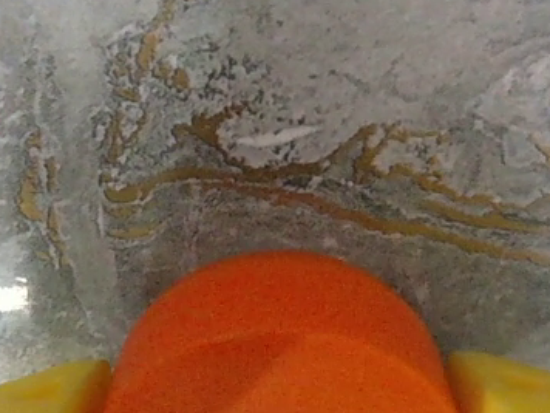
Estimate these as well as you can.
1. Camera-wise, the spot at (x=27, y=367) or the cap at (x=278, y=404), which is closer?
The cap at (x=278, y=404).
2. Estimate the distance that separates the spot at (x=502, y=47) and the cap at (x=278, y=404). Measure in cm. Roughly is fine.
About 5 cm.
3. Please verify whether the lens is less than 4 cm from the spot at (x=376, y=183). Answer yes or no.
No.
